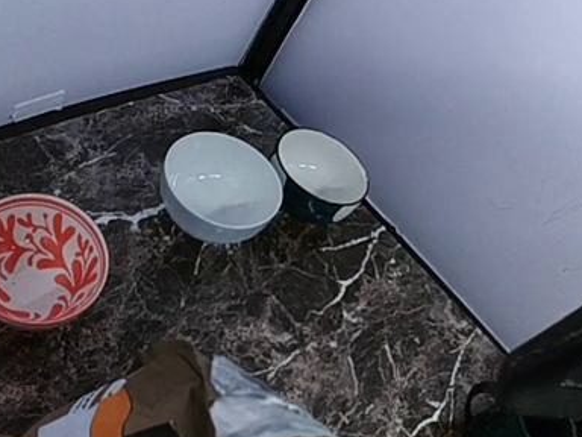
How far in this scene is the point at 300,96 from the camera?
76.2cm

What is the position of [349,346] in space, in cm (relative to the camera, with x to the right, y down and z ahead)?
(5.8, 12.8, 50.9)

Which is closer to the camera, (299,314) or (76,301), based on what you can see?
(76,301)

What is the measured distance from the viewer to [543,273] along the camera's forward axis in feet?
2.013

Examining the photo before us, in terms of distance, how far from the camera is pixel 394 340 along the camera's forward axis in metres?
0.540

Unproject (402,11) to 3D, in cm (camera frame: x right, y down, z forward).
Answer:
(13.8, -26.4, 61.7)

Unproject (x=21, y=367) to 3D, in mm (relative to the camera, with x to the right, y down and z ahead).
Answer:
(-208, 111, 352)

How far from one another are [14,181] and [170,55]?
0.279 meters

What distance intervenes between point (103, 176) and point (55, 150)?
0.059 meters

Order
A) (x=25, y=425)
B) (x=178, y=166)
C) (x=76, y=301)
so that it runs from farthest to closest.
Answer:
(x=178, y=166), (x=76, y=301), (x=25, y=425)

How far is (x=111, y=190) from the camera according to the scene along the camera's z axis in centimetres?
49.5

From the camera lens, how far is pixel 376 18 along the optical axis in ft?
2.112

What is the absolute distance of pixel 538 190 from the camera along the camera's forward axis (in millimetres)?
585

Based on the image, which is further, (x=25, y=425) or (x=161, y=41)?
(x=161, y=41)

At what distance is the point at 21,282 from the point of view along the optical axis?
38.0 cm

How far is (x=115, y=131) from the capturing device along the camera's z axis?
547 millimetres

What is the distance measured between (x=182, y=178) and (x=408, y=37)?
343 mm

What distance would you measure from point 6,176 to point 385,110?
1.558 ft

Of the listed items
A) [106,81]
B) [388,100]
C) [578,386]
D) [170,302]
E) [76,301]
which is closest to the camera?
[578,386]

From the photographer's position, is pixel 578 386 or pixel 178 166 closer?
pixel 578 386

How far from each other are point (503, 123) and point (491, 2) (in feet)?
0.486

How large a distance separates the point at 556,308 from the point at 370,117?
36.2cm

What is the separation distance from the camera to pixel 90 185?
487 millimetres
